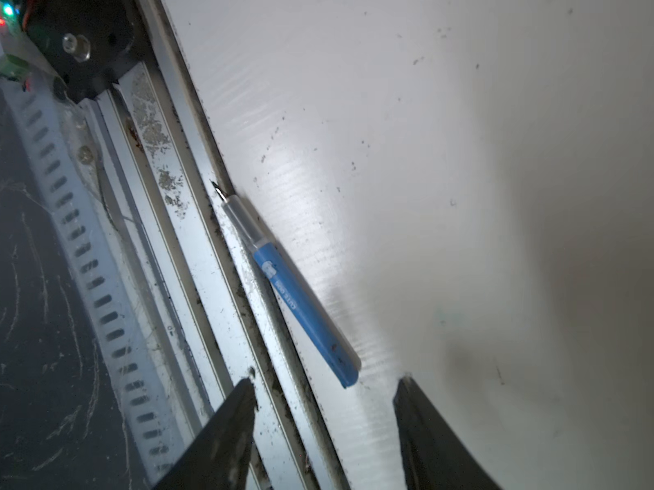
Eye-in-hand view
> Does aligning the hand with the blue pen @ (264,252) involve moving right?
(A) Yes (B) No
(B)
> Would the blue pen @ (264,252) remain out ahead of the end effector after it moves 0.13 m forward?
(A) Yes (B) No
(B)
